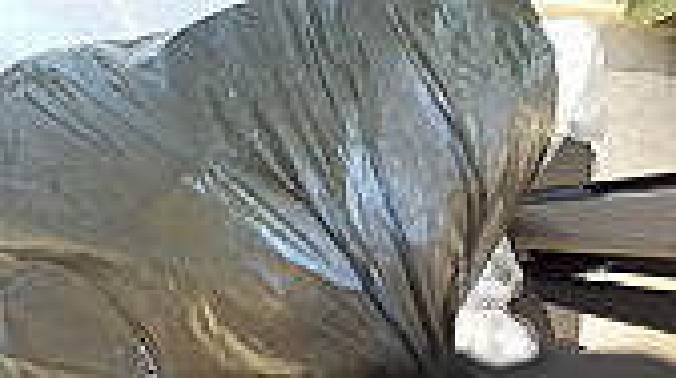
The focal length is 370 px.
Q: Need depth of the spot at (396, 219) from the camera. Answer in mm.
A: about 121 mm
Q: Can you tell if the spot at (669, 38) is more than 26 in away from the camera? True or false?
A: true
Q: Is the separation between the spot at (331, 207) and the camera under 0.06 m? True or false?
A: false
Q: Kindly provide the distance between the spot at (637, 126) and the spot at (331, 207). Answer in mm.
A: about 1247 mm
